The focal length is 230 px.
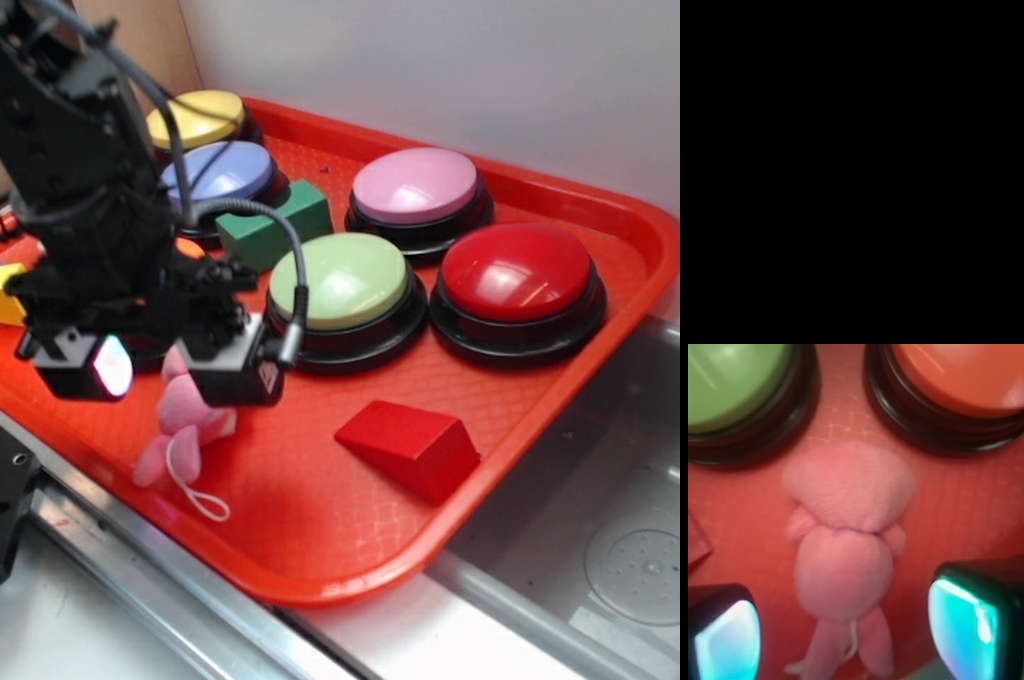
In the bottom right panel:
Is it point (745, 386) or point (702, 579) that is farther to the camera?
point (702, 579)

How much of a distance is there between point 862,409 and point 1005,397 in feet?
0.199

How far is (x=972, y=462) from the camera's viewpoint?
11.2 cm

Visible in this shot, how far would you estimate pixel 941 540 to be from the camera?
108 millimetres

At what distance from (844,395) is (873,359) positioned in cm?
2.2

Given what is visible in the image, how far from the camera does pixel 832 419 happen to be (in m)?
0.112

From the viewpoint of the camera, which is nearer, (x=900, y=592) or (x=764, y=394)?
(x=764, y=394)

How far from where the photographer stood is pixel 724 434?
3.36 inches

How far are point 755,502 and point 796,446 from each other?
0.033 meters

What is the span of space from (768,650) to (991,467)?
13.7cm

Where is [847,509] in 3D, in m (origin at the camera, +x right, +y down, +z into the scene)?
(-0.003, -0.001, 0.078)

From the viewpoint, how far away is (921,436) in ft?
0.335

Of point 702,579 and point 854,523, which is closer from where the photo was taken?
point 854,523

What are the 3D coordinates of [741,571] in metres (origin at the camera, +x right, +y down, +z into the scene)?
(-0.053, 0.028, 0.103)

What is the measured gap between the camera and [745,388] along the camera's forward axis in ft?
0.260

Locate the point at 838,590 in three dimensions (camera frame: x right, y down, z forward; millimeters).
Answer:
(-6, 27, 77)

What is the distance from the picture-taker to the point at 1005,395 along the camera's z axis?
81 millimetres

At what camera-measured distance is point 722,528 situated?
0.344 ft

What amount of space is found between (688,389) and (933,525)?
115mm

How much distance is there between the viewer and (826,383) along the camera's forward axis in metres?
0.113

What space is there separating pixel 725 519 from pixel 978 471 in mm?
124
